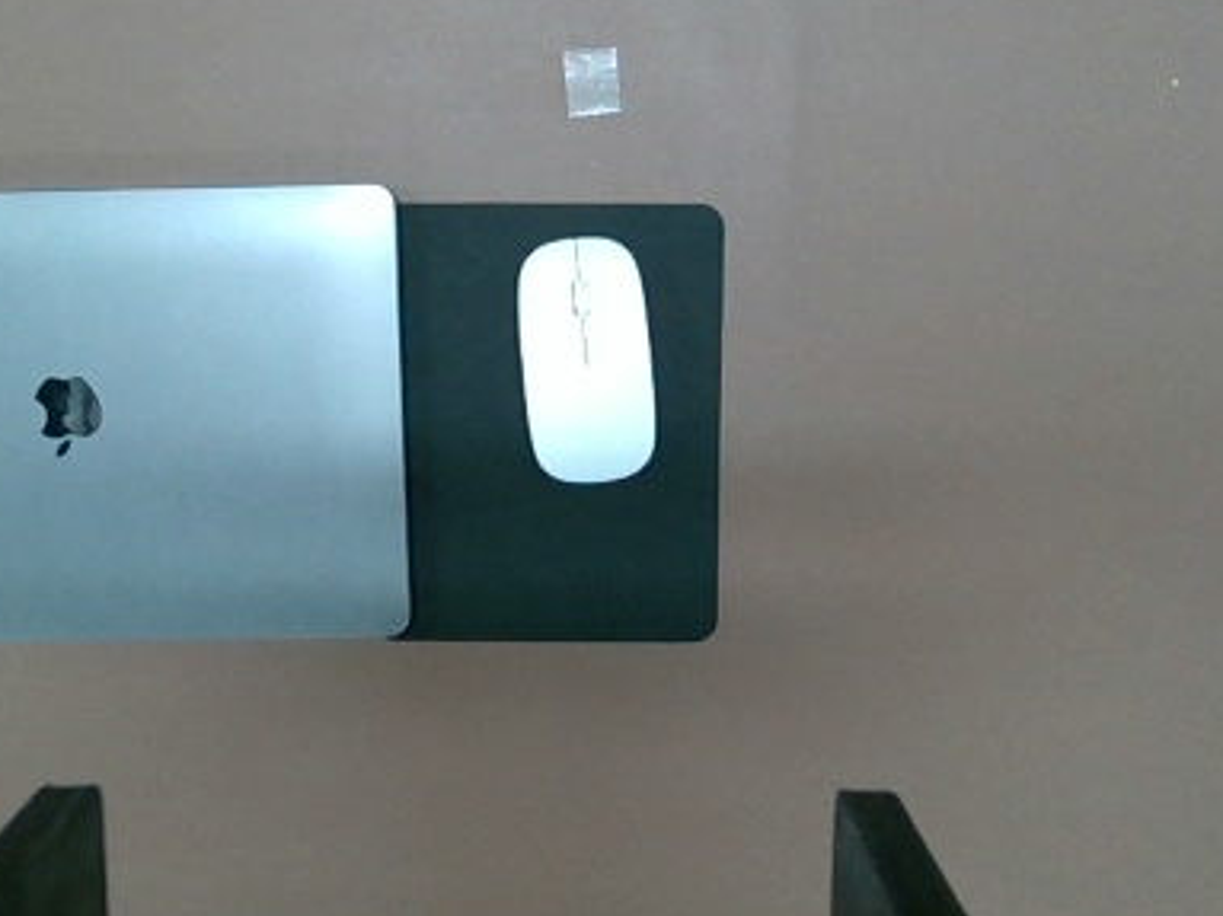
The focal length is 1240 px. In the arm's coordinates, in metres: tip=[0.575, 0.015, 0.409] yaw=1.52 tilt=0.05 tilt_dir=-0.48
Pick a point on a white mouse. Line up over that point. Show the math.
White mouse: pixel (585, 355)
Where the gripper would land: (547, 367)
Error right in the image: about 0.018 m
Error up in the image: about 0.005 m
Image right, in the arm's axes = (cos(yaw), sin(yaw)) = (cos(1.52), sin(1.52)) = (0.051, 0.999)
Image up, in the arm's axes = (-sin(yaw), cos(yaw)) = (-0.999, 0.051)
Move = error right * image right + error up * image up = 0.018 * (0.051, 0.999) + 0.005 * (-0.999, 0.051) = (-0.004, 0.018) m
Target = tip + move = (0.575, 0.015) + (-0.004, 0.018) = (0.571, 0.033) m
Distance to move = sqrt((-0.004)^2 + 0.018^2) = 0.018 m
Lined up to begin with (within 0.02 m)? 0.018 < 0.02, so yes
